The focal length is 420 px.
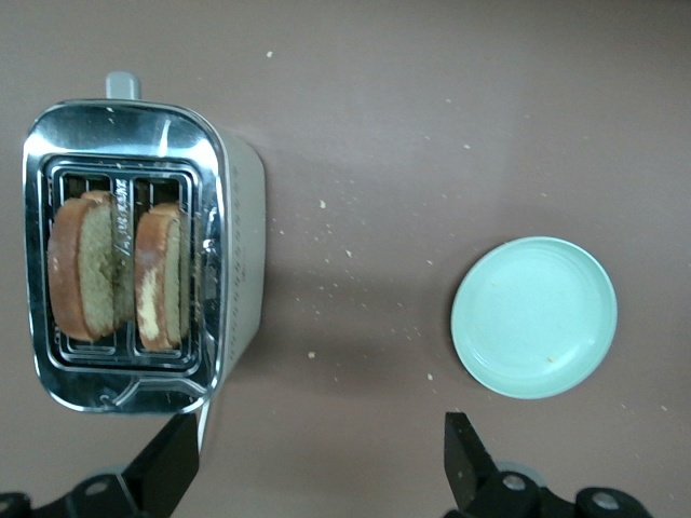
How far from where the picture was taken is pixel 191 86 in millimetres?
471

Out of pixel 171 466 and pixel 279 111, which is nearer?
pixel 171 466

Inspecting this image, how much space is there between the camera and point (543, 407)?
53.7cm

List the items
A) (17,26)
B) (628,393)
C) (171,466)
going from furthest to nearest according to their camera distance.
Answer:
(628,393) → (17,26) → (171,466)

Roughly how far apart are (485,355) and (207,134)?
40.3 centimetres

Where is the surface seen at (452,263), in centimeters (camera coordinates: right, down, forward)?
(12.6, 0.0, 50.7)

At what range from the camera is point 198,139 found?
0.304m

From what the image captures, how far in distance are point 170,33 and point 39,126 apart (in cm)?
22.7

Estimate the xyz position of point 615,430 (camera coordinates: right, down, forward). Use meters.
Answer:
(0.350, 0.218, 0.544)

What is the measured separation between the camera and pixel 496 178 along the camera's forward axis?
0.492 meters

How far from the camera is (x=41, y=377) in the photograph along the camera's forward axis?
1.073 ft

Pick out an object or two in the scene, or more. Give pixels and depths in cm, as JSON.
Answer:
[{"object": "beige toaster", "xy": [243, 248], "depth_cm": 37.2}, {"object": "pale green plate", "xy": [533, 317], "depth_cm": 51.3}]

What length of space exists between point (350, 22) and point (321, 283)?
0.981 feet

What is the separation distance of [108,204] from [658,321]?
61.8cm

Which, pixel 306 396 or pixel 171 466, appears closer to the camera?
pixel 171 466

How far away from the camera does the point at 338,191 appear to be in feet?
1.613

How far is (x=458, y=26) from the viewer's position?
18.39 inches

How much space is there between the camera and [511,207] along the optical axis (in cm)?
49.8
